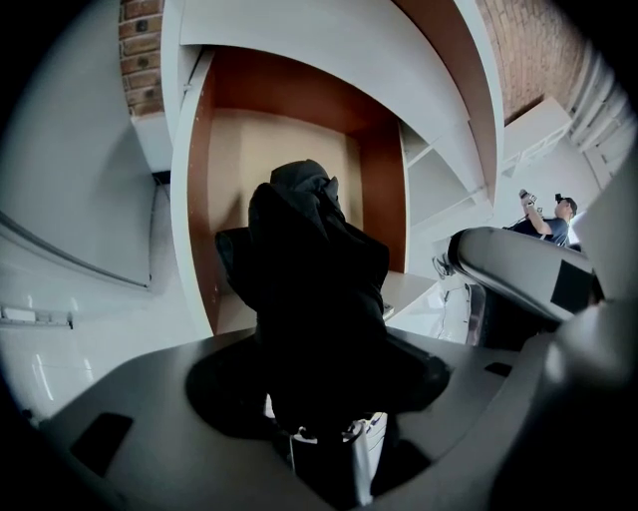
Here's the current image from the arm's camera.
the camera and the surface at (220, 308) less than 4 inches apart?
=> No
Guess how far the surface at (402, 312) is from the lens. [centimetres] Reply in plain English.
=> In camera coordinates, the surface at (402, 312) has a depth of 14.1 centimetres.
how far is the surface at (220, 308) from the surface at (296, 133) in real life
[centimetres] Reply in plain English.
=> distance from the surface at (296, 133) to the surface at (220, 308) is roughly 28.0 centimetres
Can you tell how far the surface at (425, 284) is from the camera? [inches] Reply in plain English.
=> The distance between the lens and the surface at (425, 284) is 7.6 inches.
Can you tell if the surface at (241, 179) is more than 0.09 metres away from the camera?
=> Yes
